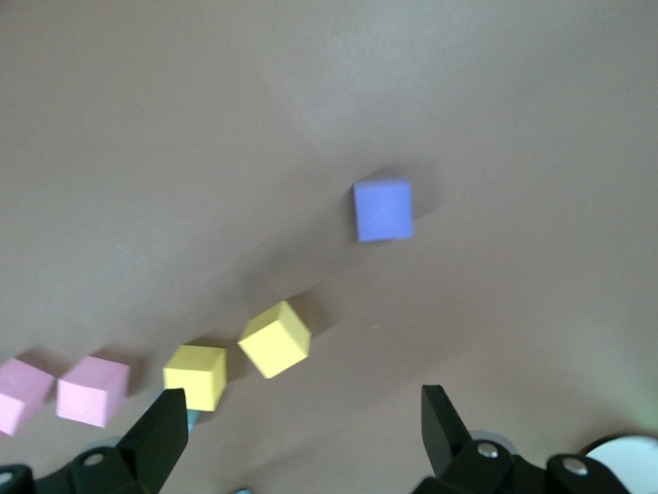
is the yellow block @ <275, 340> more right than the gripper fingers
No

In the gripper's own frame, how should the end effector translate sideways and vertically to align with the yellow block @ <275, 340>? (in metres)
Left 0.055 m; down 0.089 m

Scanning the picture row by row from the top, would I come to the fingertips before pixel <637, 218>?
No

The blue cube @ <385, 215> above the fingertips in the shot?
Yes

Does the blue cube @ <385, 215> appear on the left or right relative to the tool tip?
Right

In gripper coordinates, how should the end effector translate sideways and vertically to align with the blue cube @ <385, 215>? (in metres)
Right 0.072 m; up 0.064 m

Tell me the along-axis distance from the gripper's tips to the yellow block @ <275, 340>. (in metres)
0.316 m

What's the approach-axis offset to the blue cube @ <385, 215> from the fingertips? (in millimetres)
282 mm

